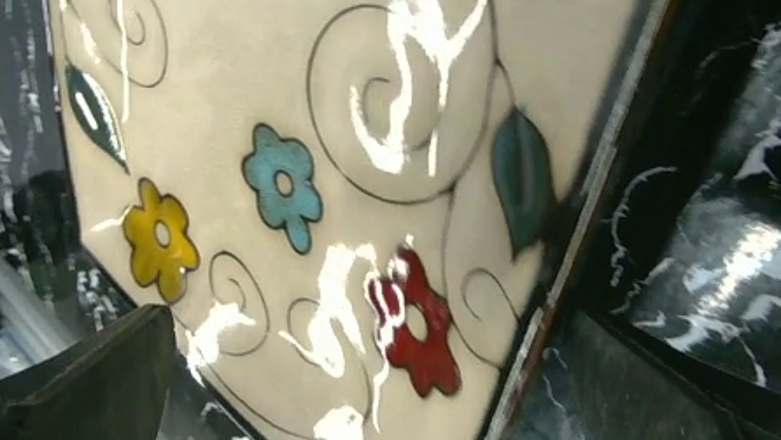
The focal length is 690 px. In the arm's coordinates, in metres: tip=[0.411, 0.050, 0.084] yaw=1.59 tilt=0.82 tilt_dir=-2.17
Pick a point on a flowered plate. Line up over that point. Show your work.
Flowered plate: at (347, 23)
Spot straight below the gripper: (436, 279)
Offset right in the picture ≈ -0.032 m
Offset up in the picture ≈ 0.057 m
Picture right, in the arm's axes = (cos(yaw), sin(yaw)) = (cos(1.59), sin(1.59)) = (-0.019, 1.000)
Picture up, in the arm's axes = (-sin(yaw), cos(yaw)) = (-1.000, -0.019)
Move = offset right × picture right + offset up × picture up = -0.032 × (-0.019, 1.000) + 0.057 × (-1.000, -0.019) = (-0.056, -0.033) m
Goal = tip + move = (0.411, 0.050) + (-0.056, -0.033) = (0.355, 0.017) m
Distance to move = √((-0.056)² + (-0.033)²) = 0.065 m
Lined up already (within 0.02 m)? 0.065 ≥ 0.02, so no
